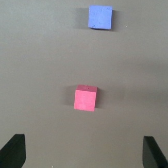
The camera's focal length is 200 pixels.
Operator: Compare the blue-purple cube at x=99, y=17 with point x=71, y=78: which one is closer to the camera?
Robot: the blue-purple cube at x=99, y=17
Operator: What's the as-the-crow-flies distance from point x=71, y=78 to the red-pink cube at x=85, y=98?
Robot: ~0.088m
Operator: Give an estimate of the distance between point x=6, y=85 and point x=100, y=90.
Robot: ~0.303m
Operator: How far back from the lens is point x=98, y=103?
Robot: ~0.644m
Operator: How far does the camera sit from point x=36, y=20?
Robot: ~0.598m
